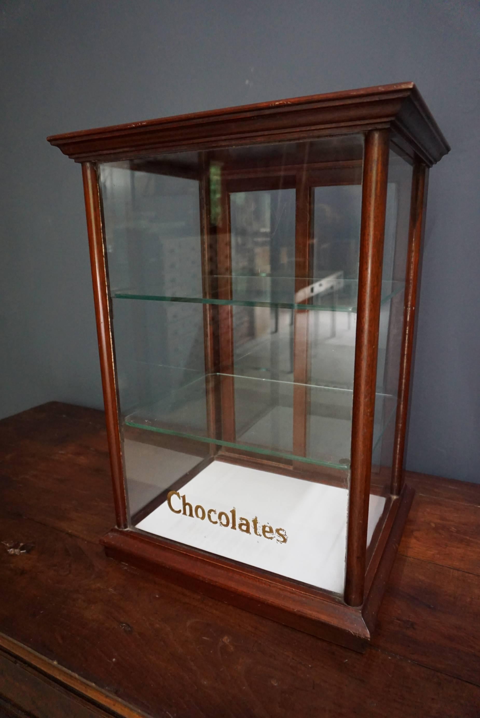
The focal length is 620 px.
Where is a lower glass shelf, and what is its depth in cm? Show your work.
Location: (262, 417)
Endpoints: (131, 413), (385, 428)
Apparent size = √((385 - 131)² + (428 - 413)²) = 254 px
Real size ≈ 34.1 cm
Depth = focal length · real size / apparent size = 620 · 34.1 / 254 = 83.2 cm
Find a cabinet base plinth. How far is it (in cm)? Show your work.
Location: (267, 585)
Endpoints: (105, 553), (384, 591)
Apparent size = √((384 - 105)² + (591 - 553)²) = 282 px
Real size ≈ 32.5 cm
Depth = focal length · real size / apparent size = 620 · 32.5 / 282 = 71.5 cm
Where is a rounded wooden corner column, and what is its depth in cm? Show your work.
Location: (365, 355)
Endpoints: (354, 603), (376, 133)
Apparent size = √((376 - 354)² + (603 - 133)²) = 471 px
Real size ≈ 46.4 cm
Depth = focal length · real size / apparent size = 620 · 46.4 / 471 = 61.1 cm
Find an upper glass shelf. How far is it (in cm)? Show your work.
Location: (269, 291)
Endpoints: (112, 294), (403, 287)
Apparent size = √((403 - 112)² + (294 - 287)²) = 291 px
Real size ≈ 39.2 cm
Depth = focal length · real size / apparent size = 620 · 39.2 / 291 = 83.5 cm
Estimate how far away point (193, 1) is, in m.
0.981
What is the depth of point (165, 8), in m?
1.012
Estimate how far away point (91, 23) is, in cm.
109.9
